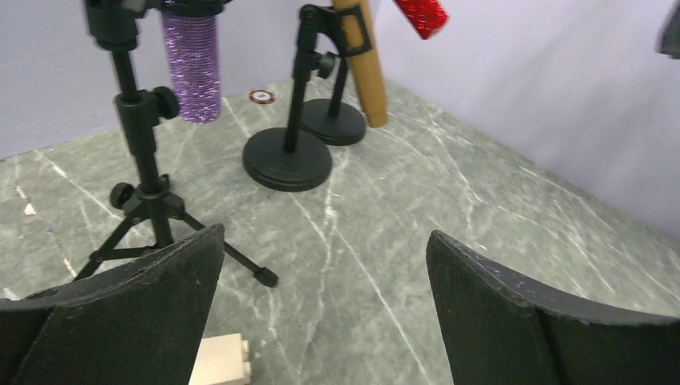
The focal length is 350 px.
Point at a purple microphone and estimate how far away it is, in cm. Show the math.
Pixel: (190, 20)
Edges: (168, 62), (218, 62)
Apparent size = 218 − 168 = 50 px
Real size ≈ 3.6 cm
Depth = focal length × real size / apparent size = 350 × 3.6 / 50 = 25.2 cm
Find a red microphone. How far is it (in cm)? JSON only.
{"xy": [426, 15], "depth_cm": 40.3}
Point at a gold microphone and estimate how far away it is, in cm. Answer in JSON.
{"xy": [364, 63], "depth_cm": 35.0}
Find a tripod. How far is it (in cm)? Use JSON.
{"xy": [147, 200], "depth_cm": 25.6}
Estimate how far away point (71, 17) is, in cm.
35.4
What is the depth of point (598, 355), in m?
0.052
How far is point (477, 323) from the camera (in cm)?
9.5
